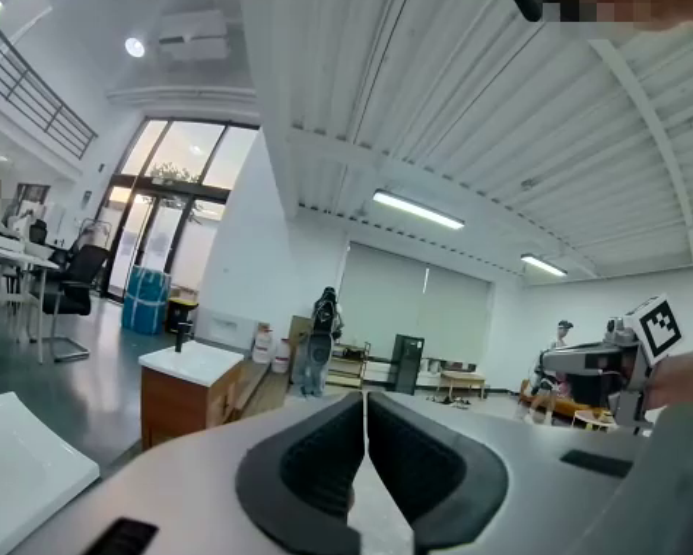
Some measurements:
Checking: how far is the spot at pixel (311, 111) from my camera right now?

1.78 m.

Checking: how far is the spot at pixel (504, 330) from my camera right now?

4.30 m.

Checking: how far is the spot at pixel (523, 324) from my camera right now?

4.24 m.

Checking: how far is the spot at pixel (196, 414) from my camera right now?

0.85 m.

